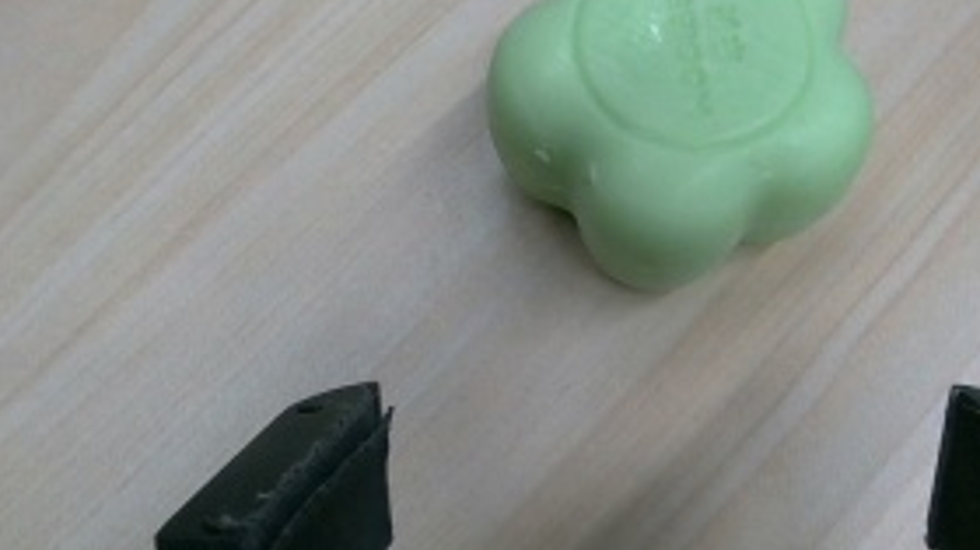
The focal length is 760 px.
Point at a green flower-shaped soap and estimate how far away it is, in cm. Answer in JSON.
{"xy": [680, 103], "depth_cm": 11.8}
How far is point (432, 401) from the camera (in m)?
0.144
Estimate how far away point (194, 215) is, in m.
0.149
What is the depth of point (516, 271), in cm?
14.9
